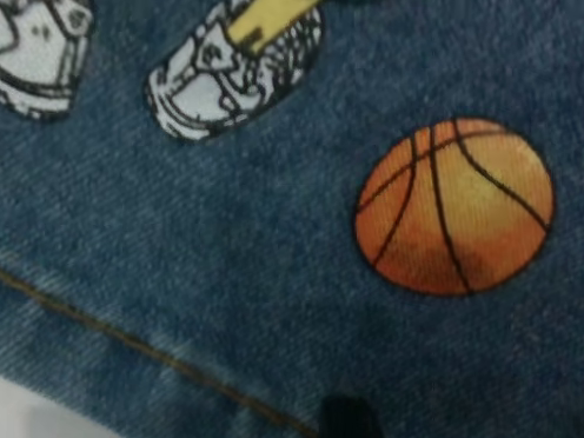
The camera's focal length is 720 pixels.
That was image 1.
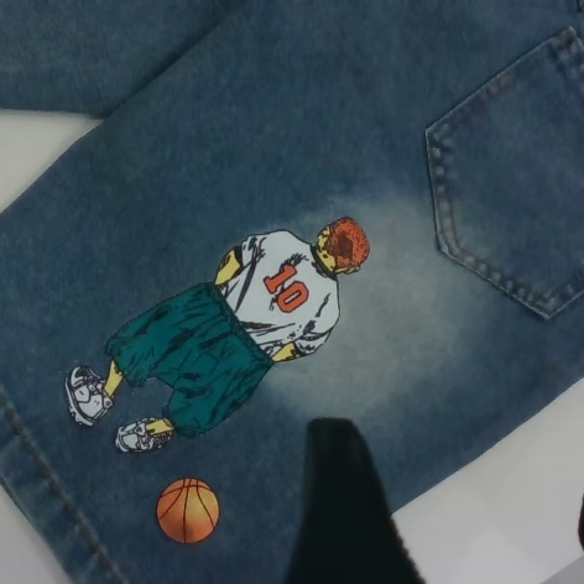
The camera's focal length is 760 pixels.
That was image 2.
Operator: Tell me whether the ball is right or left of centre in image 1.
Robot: right
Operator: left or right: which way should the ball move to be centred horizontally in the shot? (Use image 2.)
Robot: right
